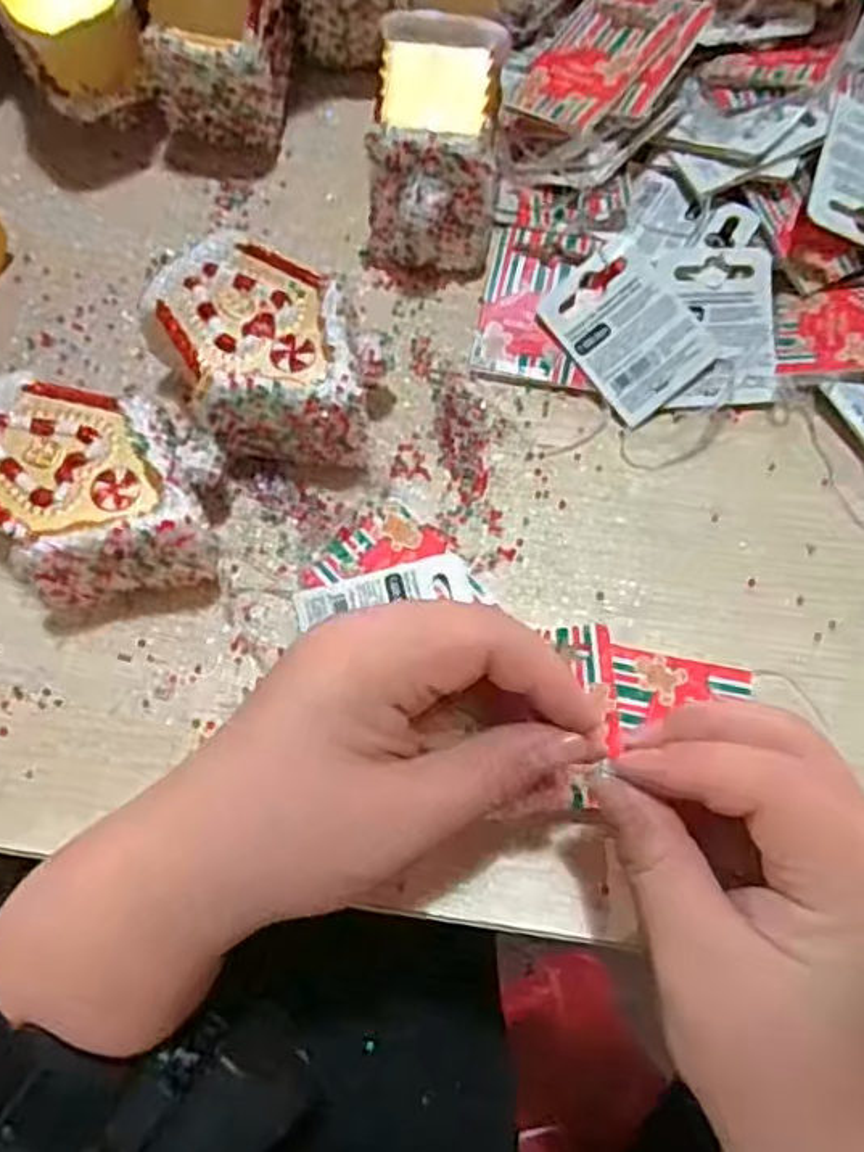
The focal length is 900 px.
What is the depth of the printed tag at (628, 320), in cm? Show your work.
Opposite edges: (578, 267), (679, 394)
Actual span ≈ 6.2 cm
Span in the image = √((679 - 578)² + (394 - 267)²) = 162 px
Depth = focal length · actual span / span in the image = 900 · 6.2 / 162 = 34.4 cm
